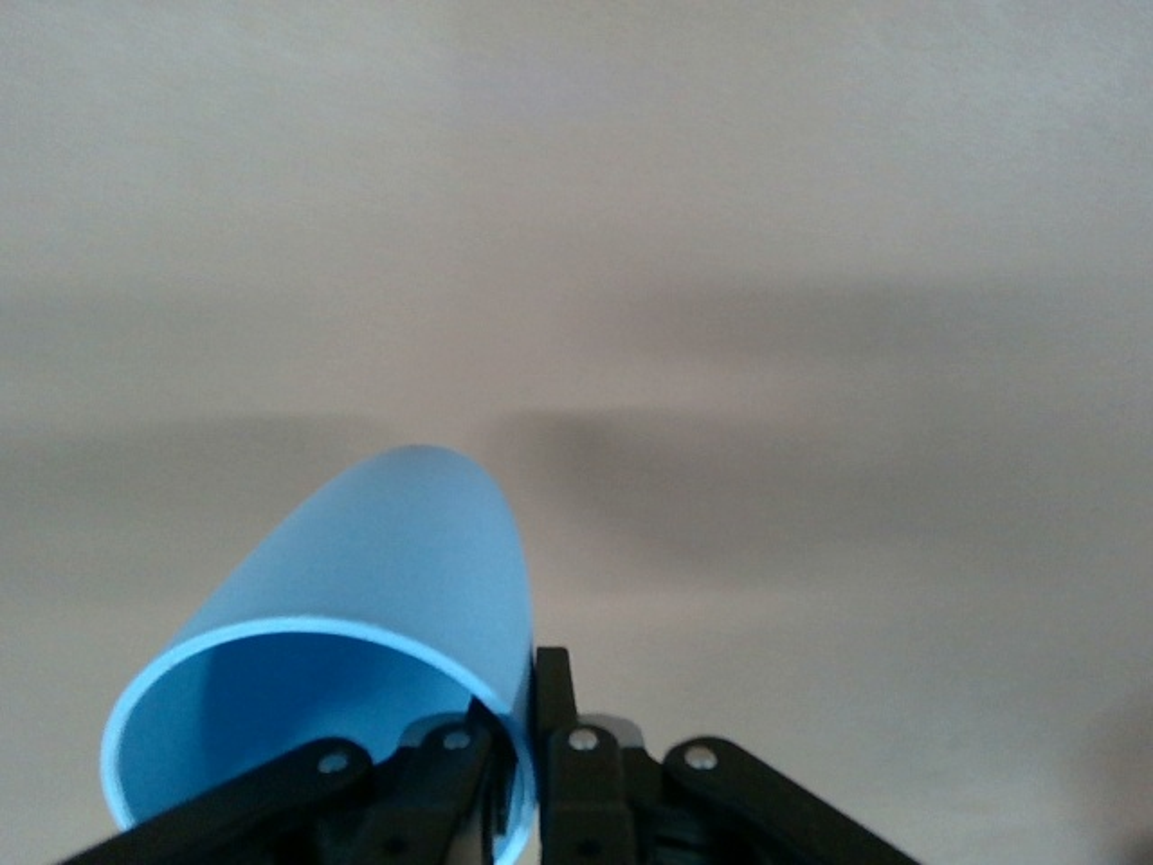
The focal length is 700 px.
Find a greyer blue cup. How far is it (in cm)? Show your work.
Position in the image: (379, 613)
Edge pixels: (185, 627), (531, 661)
Apparent size = sqrt((531 - 185)^2 + (661 - 627)^2) = 348 px
Actual size: about 6.4 cm
Depth = focal length * actual size / apparent size = 700 * 6.4 / 348 = 12.9 cm
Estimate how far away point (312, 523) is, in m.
0.15
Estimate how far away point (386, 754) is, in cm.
16.9
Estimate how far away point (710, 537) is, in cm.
33.9
